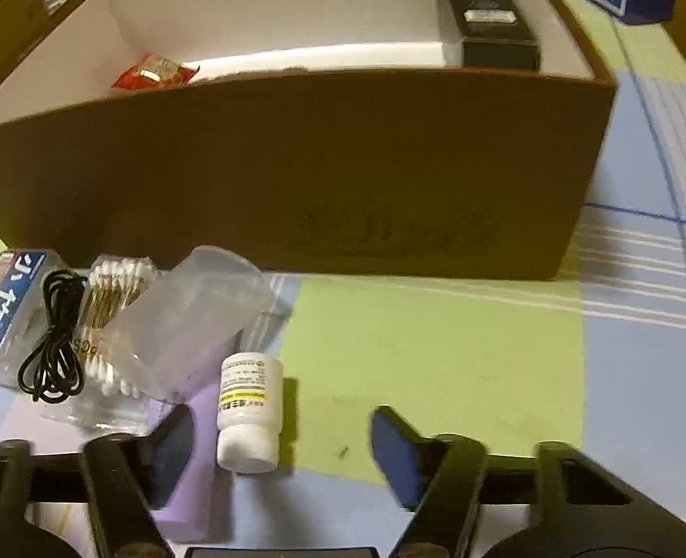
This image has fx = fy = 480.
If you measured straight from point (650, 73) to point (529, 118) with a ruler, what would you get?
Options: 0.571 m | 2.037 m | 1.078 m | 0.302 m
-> 0.302 m
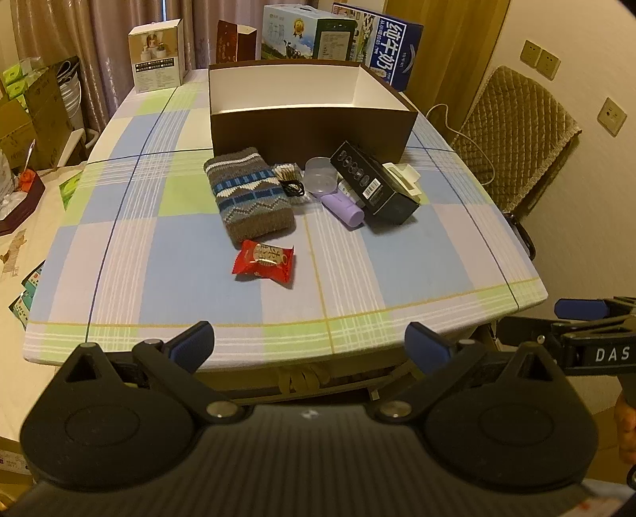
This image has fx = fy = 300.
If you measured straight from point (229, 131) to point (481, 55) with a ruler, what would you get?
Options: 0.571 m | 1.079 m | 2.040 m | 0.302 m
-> 1.079 m
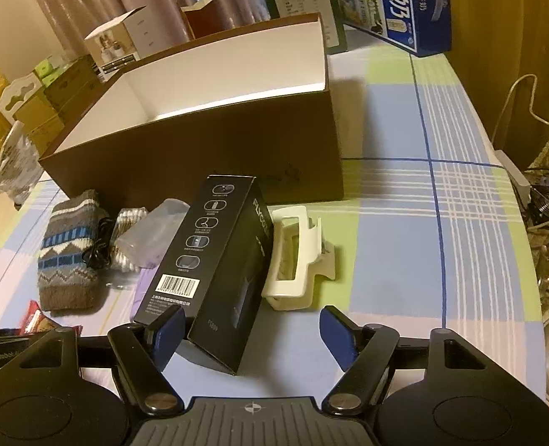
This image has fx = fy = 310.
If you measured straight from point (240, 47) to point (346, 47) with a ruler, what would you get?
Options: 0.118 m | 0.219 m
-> 0.219 m
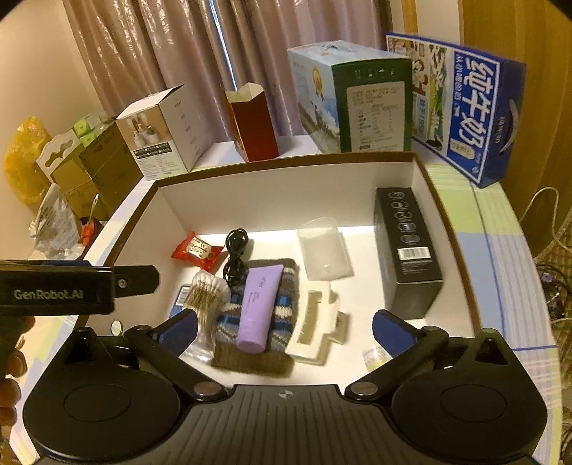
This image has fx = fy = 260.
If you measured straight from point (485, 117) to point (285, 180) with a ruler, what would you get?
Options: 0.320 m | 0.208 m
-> 0.320 m
